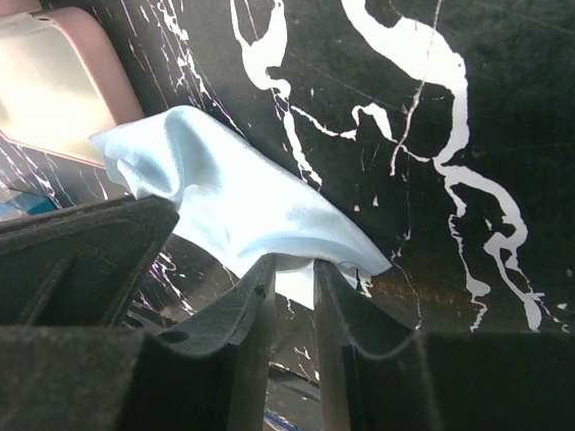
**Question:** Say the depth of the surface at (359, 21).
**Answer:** 9.2 centimetres

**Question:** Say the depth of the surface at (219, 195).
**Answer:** 15.9 centimetres

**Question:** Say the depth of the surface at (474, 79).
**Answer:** 8.4 centimetres

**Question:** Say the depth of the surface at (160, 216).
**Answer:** 14.1 centimetres

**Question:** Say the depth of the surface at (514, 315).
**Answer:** 11.5 centimetres

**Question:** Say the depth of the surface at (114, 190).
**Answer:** 24.6 centimetres

